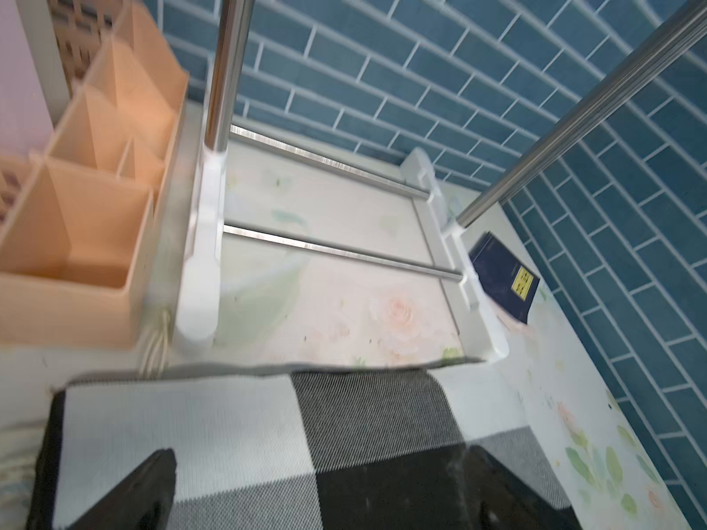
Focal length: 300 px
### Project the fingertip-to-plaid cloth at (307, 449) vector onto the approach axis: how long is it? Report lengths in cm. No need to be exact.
10 cm

